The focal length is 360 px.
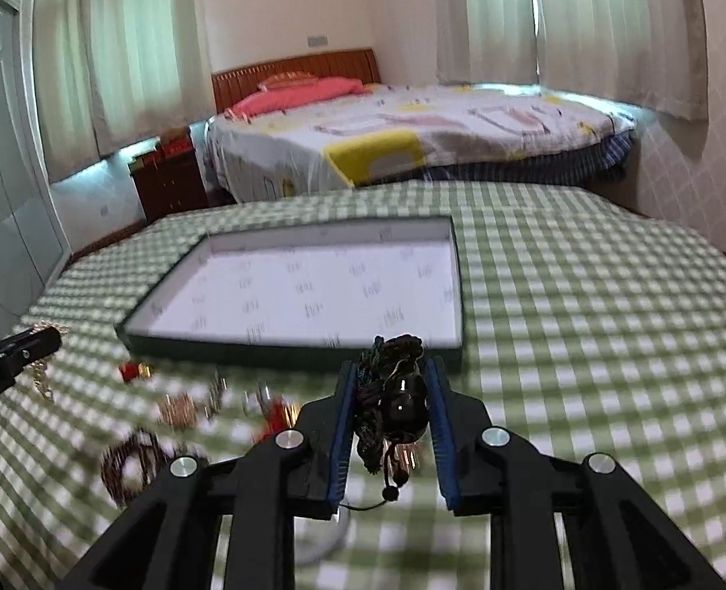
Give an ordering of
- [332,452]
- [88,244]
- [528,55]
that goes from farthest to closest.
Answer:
[88,244], [528,55], [332,452]

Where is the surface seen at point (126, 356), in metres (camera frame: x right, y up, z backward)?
(-0.253, -0.066, -0.312)

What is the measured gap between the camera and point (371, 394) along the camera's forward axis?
11.3 centimetres

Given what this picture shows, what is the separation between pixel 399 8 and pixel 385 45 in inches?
14.59

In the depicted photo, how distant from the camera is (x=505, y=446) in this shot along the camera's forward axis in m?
0.07

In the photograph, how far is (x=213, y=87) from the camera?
203.7 cm

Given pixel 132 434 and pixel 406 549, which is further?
pixel 132 434

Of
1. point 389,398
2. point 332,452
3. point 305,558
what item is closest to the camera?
point 332,452

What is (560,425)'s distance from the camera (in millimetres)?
191

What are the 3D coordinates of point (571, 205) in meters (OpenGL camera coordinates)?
(0.338, 0.145, -0.492)

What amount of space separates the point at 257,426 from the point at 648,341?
0.32 m

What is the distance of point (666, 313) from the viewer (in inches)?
9.63

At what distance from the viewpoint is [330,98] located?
201.9 centimetres

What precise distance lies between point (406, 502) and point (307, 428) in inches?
4.95

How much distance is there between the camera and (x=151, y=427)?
0.769 ft

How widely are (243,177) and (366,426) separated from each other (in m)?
1.38

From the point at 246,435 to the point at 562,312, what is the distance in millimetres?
275

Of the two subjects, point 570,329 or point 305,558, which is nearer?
point 305,558

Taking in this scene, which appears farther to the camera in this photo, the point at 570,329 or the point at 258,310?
the point at 258,310

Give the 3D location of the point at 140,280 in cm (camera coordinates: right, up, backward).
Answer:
(-33.0, 1.9, -44.9)

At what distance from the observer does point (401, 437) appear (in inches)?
4.11

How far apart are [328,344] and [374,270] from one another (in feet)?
0.46

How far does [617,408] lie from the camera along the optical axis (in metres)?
0.19
